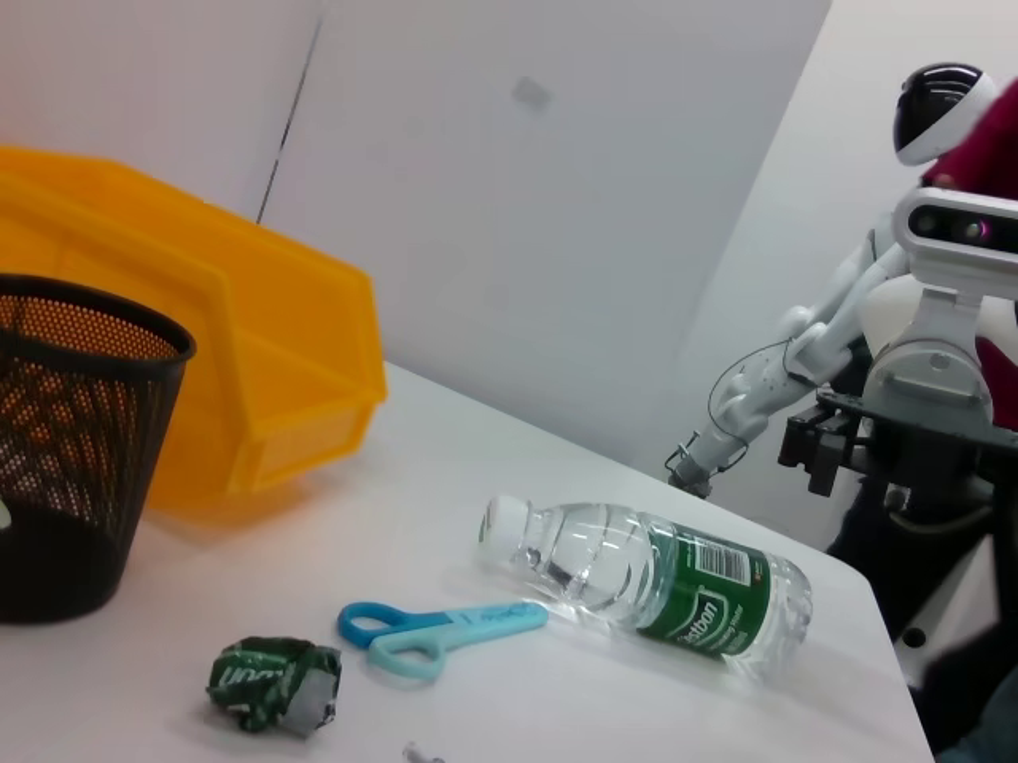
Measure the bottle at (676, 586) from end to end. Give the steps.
True span ≈ 17.8 cm
Edges: (482, 522), (805, 629)
Span in the image = √((805 − 482)² + (629 − 522)²) = 340 px
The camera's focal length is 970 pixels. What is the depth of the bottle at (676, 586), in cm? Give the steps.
Depth = focal length × true span ÷ span in the image = 970 × 17.8 ÷ 340 = 50.8 cm
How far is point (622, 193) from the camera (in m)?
0.843
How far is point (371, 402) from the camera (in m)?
0.536
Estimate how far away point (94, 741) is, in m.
0.303
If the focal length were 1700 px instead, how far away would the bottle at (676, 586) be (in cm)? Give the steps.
Depth = focal length × true span ÷ span in the image = 1700 × 17.8 ÷ 340 = 89.0 cm
